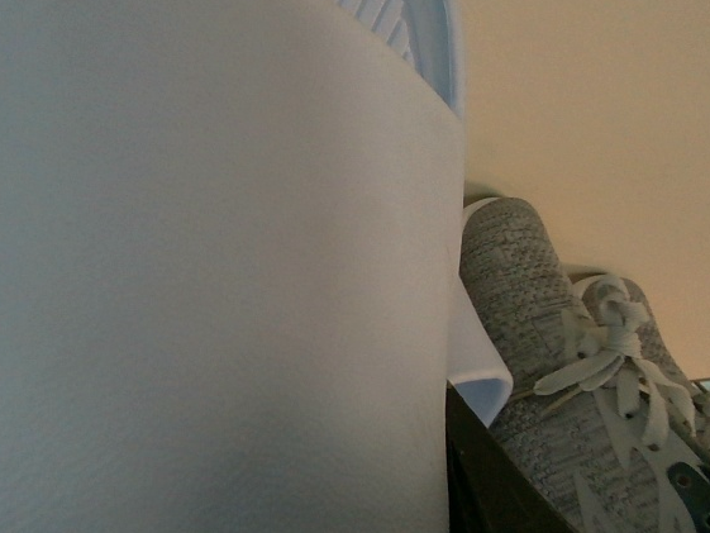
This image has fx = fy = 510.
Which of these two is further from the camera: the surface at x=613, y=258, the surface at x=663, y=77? The surface at x=613, y=258
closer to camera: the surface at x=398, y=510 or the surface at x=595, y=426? The surface at x=398, y=510
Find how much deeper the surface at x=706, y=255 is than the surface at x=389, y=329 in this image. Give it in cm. ~25.1 cm
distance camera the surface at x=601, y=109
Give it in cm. ~22.9 cm
